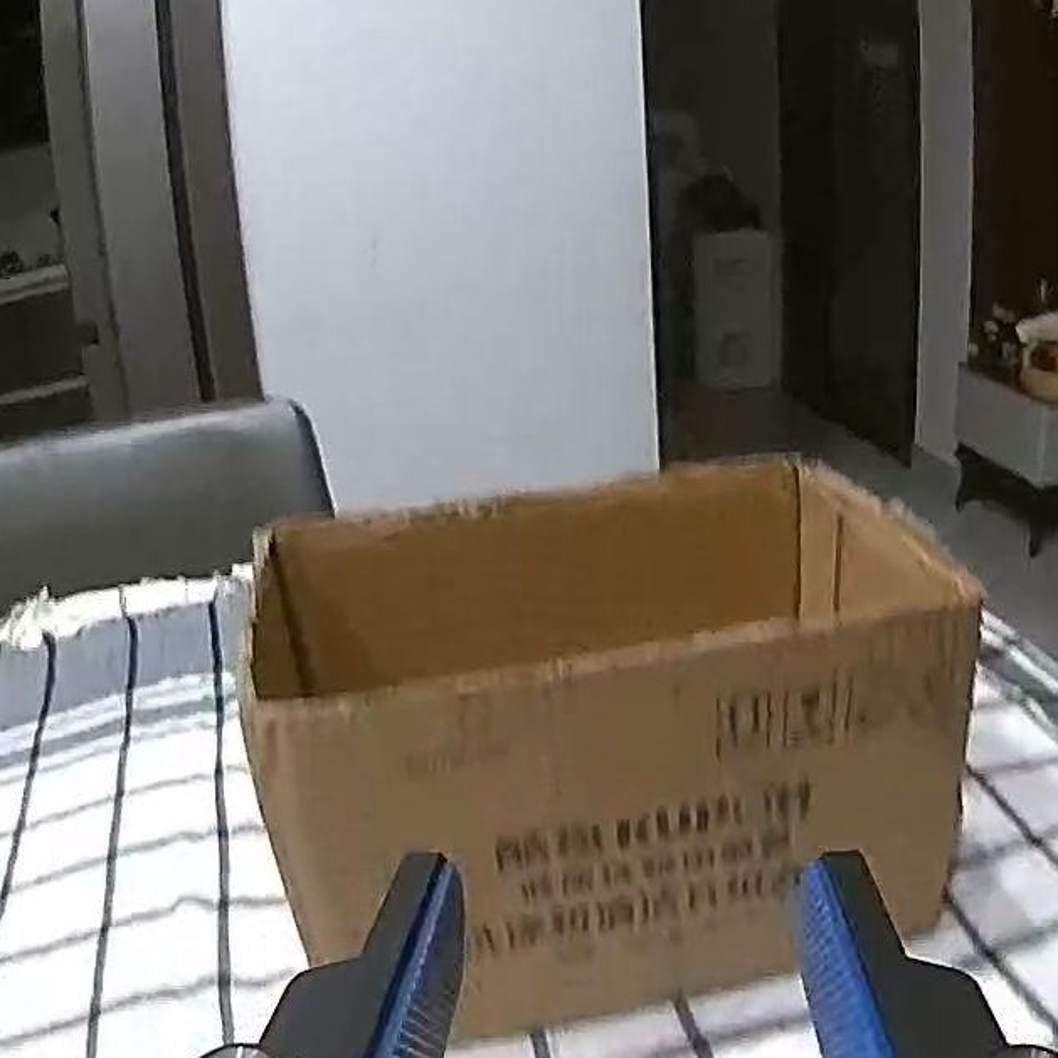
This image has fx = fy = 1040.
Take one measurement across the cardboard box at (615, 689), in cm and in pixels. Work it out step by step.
Real size ~ 20.2 cm
Edges: (588, 490), (658, 1000)
Apparent size = sqrt((658 - 588)**2 + (1000 - 490)**2) = 515 px
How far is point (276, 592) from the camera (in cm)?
38.1
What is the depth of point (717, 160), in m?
3.62
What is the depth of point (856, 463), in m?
3.04
